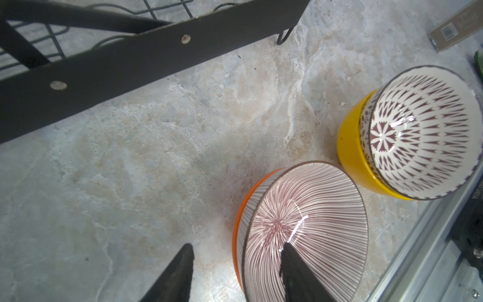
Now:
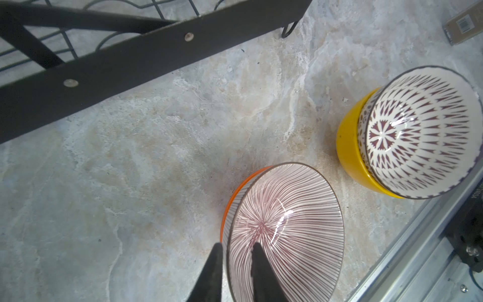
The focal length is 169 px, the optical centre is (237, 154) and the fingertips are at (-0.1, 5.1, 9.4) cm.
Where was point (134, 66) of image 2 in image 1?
[128, 69]
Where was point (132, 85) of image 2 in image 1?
[126, 89]
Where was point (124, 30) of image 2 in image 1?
[118, 31]
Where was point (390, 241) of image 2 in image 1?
[397, 247]
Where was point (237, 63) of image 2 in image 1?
[233, 68]
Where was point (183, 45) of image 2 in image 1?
[180, 48]
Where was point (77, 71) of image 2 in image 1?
[65, 72]
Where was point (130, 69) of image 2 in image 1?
[124, 72]
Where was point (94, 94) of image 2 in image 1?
[84, 98]
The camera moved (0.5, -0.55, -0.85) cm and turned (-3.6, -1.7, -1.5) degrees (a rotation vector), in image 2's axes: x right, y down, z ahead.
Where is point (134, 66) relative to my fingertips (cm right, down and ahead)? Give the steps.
In image 1: (128, 69)
Lens distortion: small
Corrected for the turn = (128, 69) rotated by (3.6, 1.7, 1.5) degrees = (134, 54)
Parallax in y = 54 − 66 = -12 px
Pixels from centre = 54 − 154 = -100 px
Depth = (focal length × move down − pixels from centre × move ahead) ÷ parallax = (169 × (-0.55) − (-100) × (-0.85)) ÷ (-12) = (-92.95 − 85) ÷ (-12) = -177.95 ÷ (-12) = 14.8 cm
Right of the camera ≈ -9.0 cm
Down from the camera ≈ -7.2 cm
Offset = (right, down, depth) − fingertips = (-9.0, -7.2, 14.8) − (-0.1, 5.1, 9.4) = (-8.9, -12.3, 5.4) cm
Would the fingertips close on that exact spot? no
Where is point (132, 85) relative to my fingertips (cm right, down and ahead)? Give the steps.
In image 1: (126, 89)
Lens distortion: small
Corrected for the turn = (126, 89) rotated by (3.6, 1.7, 1.5) degrees = (132, 75)
Parallax in y = 75 − 85 = -10 px
Pixels from centre = 75 − 154 = -79 px
Depth = (focal length × move down − pixels from centre × move ahead) ÷ parallax = (169 × (-0.55) − (-79) × (-0.85)) ÷ (-10) = (-92.95 − 67.15) ÷ (-10) = -160.1 ÷ (-10) = 16.0 cm
Right of the camera ≈ -9.9 cm
Down from the camera ≈ -6.1 cm
Offset = (right, down, depth) − fingertips = (-9.9, -6.1, 16.0) − (-0.1, 5.1, 9.4) = (-9.8, -11.2, 6.6) cm
Would the fingertips close on that exact spot? no
